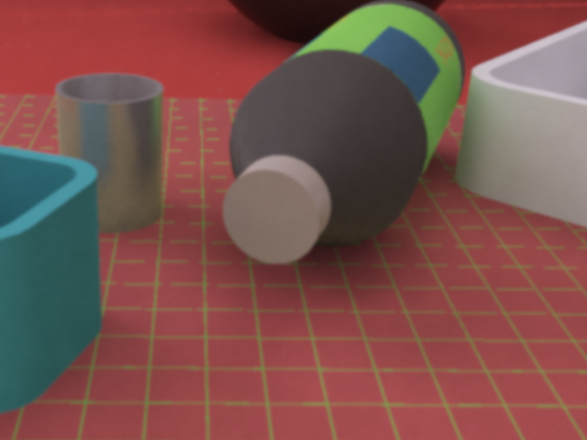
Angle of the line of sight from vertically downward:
65 deg
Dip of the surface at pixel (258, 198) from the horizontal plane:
90 deg
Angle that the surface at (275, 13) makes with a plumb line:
39 deg
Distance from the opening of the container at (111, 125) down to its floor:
5 centimeters
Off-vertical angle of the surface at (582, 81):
0 deg
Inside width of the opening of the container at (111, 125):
4 centimeters
